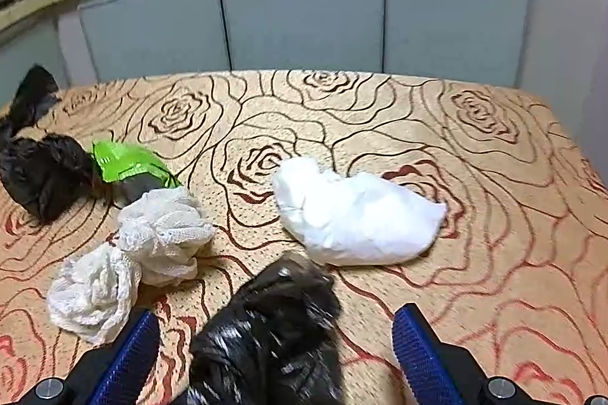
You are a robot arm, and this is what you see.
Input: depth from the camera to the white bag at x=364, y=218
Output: around 16.9 cm
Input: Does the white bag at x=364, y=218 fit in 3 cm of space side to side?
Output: nope
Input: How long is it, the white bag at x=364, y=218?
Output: around 8.1 cm
